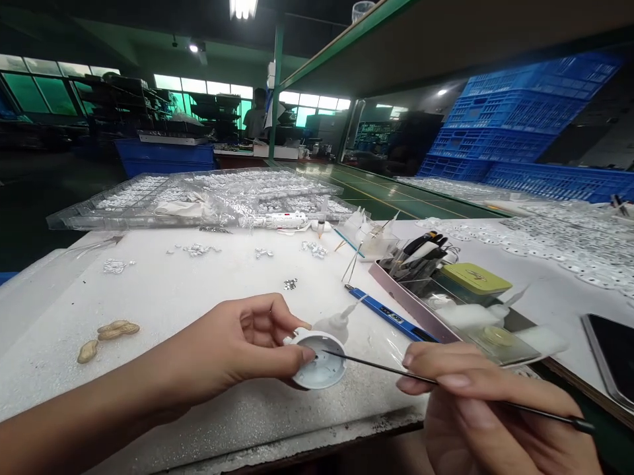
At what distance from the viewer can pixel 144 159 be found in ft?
4.352

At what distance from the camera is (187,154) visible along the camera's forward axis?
1.422 metres

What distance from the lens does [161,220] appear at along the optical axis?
37.5 centimetres

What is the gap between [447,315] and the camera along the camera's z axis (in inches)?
10.34

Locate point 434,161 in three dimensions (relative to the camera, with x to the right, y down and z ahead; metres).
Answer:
(0.860, -0.754, 1.717)

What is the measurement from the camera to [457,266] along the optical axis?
326 millimetres

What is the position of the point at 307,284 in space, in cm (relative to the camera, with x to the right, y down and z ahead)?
(-1.6, 9.1, 30.8)

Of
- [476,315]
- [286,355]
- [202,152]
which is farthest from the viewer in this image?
[202,152]

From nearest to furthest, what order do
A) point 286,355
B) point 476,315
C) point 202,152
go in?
point 286,355
point 476,315
point 202,152

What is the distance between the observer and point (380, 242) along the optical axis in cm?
41.2

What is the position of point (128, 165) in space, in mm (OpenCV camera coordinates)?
(-1410, -713, 1319)

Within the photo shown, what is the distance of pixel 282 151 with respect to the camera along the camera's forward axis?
1.783m

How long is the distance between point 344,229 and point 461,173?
1525 millimetres

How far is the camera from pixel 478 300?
30.1 centimetres

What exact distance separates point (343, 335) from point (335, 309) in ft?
0.236

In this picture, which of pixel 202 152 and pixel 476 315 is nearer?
pixel 476 315

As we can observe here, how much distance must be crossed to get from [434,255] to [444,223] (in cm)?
39.1

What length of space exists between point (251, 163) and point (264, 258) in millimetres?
1672

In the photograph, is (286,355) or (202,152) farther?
(202,152)

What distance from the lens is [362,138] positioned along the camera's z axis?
22.056ft

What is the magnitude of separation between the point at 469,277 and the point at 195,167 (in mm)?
1929

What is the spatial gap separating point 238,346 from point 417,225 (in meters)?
0.579
